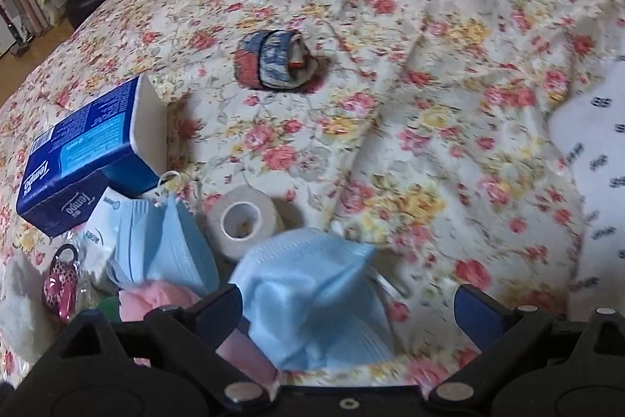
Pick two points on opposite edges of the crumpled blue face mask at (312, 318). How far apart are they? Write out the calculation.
Physical size ≈ 7.8 cm
Edge pixels: (295, 229), (323, 370)
Size in the image = √((323 - 295)² + (370 - 229)²) = 144 px
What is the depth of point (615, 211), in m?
0.201
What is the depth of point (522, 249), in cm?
22.4
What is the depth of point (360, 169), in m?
0.252
